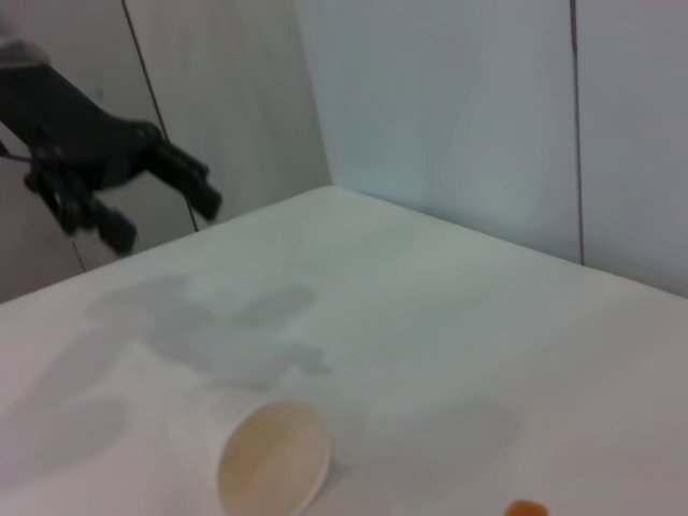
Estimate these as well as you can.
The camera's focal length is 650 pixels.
1. Now find how far the point at (350, 72) is from the point at (627, 492). Report lengths in centimetres.
about 58.6 cm
2. I want to know how far the point at (189, 41) is from the camera. Report lengths in centimetres.
about 183.8 cm
3. camera-to-point at (97, 398) minus camera-to-point at (321, 441) (centimetres)?
about 11.3 cm
4. Need depth of the point at (513, 111) from the camera. Report lengths in centimetres.
about 60.8 cm
5. Next: the point at (374, 355) or the point at (627, 492), which is closer to the camera?
the point at (627, 492)
6. Looking at this photo, what's the depth of the point at (350, 72) (centimetres)?
about 79.7 cm
